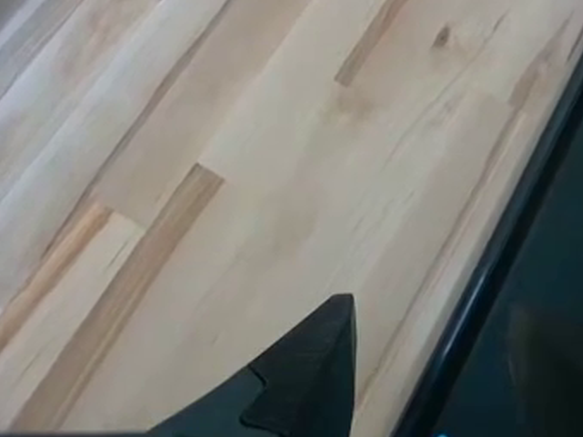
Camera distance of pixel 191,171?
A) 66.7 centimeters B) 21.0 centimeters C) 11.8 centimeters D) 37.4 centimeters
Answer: D
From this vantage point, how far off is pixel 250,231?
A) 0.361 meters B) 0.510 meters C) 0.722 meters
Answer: A
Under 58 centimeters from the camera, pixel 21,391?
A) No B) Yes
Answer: B
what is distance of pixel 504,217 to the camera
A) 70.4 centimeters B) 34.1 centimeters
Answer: B
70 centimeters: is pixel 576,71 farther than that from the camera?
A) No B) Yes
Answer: A
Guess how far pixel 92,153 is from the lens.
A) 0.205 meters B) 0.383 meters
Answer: B
